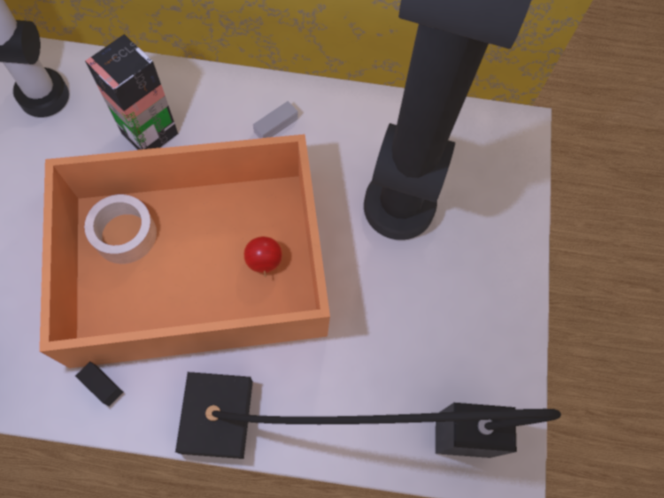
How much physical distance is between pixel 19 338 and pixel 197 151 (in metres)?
0.40

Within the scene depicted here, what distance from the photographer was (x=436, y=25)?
0.56 m

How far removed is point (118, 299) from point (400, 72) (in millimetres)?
725

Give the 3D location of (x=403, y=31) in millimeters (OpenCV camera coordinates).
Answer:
(135, -413, 1220)

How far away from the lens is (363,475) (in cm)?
95.1

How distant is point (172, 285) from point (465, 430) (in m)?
0.51

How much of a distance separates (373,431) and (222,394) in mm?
233

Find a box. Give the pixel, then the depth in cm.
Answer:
(133, 94), 97.7 cm

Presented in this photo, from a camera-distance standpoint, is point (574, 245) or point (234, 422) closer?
point (234, 422)

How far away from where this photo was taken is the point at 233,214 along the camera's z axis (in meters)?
1.09

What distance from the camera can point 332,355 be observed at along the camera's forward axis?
1.01m

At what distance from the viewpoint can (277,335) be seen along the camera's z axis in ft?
3.20

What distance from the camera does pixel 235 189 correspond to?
110.9 cm

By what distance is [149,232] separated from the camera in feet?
3.38

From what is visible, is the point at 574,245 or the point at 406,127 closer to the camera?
the point at 406,127

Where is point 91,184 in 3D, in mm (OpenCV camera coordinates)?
(-392, -105, 1053)

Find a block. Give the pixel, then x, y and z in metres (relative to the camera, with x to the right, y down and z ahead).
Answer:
[99,384], at (-0.342, 0.199, 0.950)

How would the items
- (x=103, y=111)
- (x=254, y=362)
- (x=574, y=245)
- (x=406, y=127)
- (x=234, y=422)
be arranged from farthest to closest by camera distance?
(x=574, y=245), (x=103, y=111), (x=254, y=362), (x=234, y=422), (x=406, y=127)

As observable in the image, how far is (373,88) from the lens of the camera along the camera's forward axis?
1.20 m
